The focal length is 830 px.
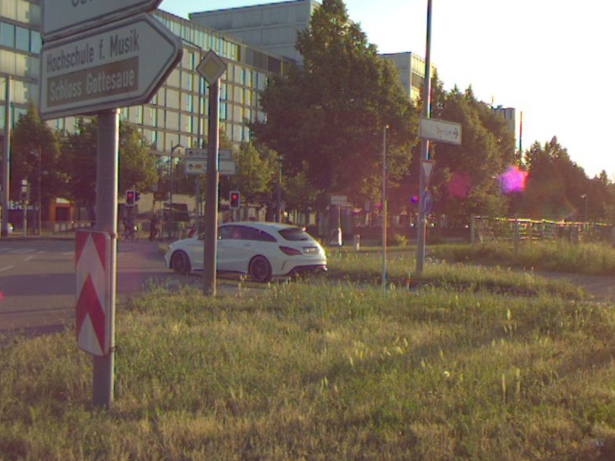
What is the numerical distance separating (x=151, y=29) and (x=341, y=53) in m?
43.2

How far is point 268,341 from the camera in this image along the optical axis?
778 centimetres

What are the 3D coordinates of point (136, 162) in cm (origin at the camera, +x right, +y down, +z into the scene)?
(-1441, -551, 6944)

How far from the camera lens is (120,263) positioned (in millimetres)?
21867

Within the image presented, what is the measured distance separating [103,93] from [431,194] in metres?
61.6

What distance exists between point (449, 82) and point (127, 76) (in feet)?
217

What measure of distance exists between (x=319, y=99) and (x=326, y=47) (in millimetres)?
3105

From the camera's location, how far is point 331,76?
46.3 m

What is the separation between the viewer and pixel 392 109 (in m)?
47.2

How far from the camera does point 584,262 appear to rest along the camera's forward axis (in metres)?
26.7

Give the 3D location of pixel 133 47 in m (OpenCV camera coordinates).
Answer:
(-1.01, -1.02, 4.74)

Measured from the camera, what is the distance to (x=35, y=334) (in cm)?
850

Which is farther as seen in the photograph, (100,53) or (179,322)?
(179,322)

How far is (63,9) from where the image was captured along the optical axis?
216 inches

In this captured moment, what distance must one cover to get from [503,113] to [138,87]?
75.3m

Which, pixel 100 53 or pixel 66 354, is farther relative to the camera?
pixel 66 354

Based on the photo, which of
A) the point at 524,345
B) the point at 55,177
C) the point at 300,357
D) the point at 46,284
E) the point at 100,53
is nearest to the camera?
the point at 100,53

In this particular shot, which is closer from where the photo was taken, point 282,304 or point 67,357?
point 67,357

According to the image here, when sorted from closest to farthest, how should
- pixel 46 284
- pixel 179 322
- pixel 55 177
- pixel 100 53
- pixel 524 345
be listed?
pixel 100 53 → pixel 524 345 → pixel 179 322 → pixel 46 284 → pixel 55 177

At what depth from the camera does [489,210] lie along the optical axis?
43.4 m

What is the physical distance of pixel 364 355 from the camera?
721 centimetres

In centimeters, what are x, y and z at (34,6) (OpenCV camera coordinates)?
(-190, -150, 568)

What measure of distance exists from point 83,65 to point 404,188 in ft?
189
